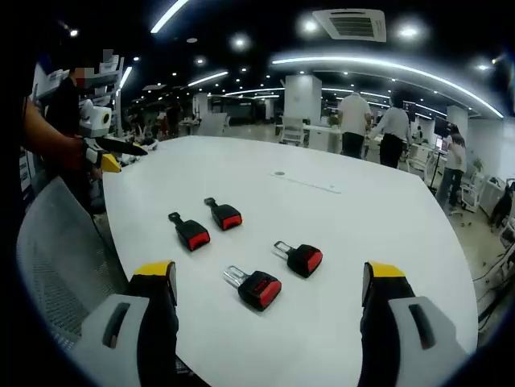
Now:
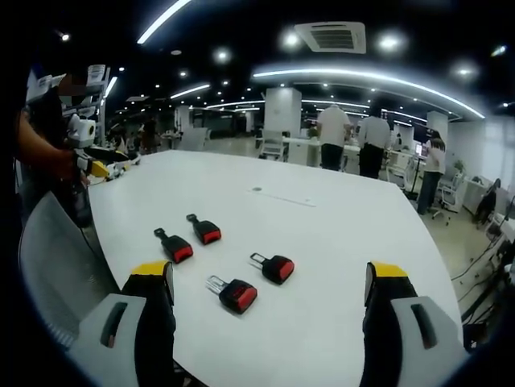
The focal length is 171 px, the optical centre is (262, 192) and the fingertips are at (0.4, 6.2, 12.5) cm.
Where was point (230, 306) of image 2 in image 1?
[250, 301]
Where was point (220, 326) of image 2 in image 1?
[236, 323]
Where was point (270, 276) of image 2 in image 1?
[297, 268]
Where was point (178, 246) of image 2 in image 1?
[194, 232]
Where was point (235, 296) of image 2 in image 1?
[256, 290]
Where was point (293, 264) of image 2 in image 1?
[321, 254]
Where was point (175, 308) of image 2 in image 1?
[178, 308]
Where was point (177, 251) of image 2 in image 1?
[192, 237]
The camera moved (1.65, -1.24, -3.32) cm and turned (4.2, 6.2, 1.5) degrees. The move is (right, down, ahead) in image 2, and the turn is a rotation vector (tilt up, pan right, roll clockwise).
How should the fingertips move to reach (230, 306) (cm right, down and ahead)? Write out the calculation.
In image 1: (250, 301)
Lens distortion: too large to triangulate
Depth by eye ≈ 22.2 cm
Right of the camera ≈ -5.1 cm
Down from the camera ≈ 17.9 cm
Offset = (right, down, depth) - fingertips = (-5.1, 17.9, 22.2) - (0.4, 6.2, 12.5) = (-5.5, 11.7, 9.7) cm
Between the fingers? no
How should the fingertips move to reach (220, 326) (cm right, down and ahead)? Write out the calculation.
In image 1: (236, 323)
Lens distortion: too large to triangulate
Depth by eye ≈ 19.2 cm
Right of the camera ≈ -6.4 cm
Down from the camera ≈ 20.1 cm
Offset = (right, down, depth) - fingertips = (-6.4, 20.1, 19.2) - (0.4, 6.2, 12.5) = (-6.8, 13.9, 6.7) cm
Between the fingers? no
